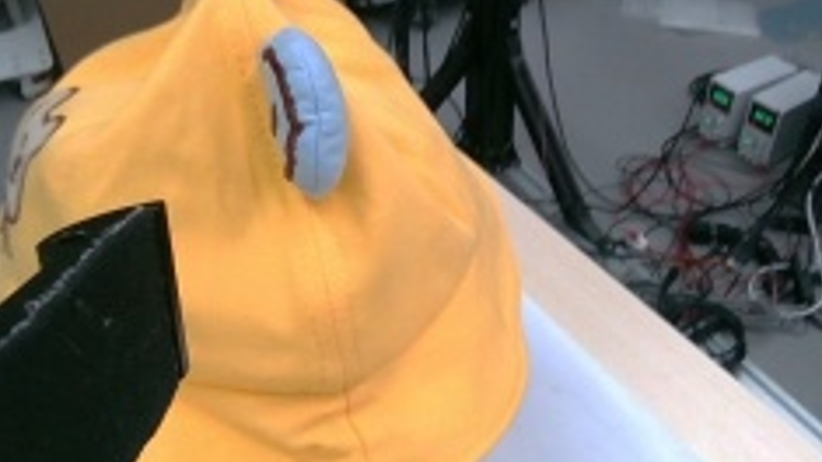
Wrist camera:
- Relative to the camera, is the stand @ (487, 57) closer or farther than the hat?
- farther
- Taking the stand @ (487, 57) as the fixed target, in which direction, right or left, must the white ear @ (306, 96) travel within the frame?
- right
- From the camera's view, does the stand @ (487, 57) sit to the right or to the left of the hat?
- right
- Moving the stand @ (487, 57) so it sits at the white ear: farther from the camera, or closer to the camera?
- closer
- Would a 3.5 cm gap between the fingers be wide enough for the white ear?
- yes
